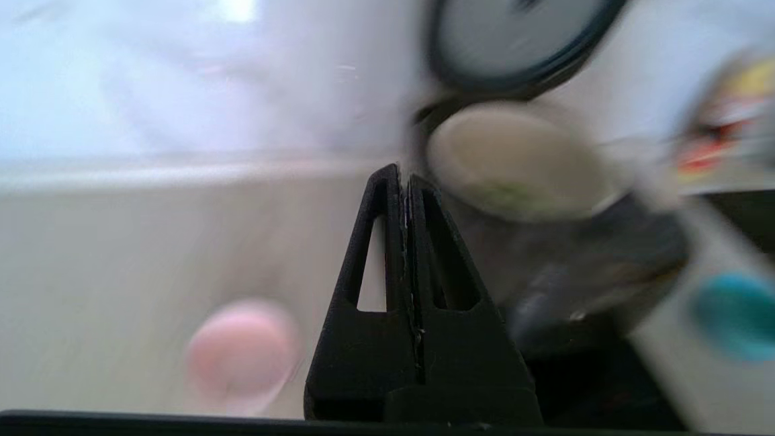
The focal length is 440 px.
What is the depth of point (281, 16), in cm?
65.6
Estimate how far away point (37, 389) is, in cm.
47.0
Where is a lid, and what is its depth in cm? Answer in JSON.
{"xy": [530, 5], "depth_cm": 54.7}
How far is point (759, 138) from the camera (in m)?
0.887
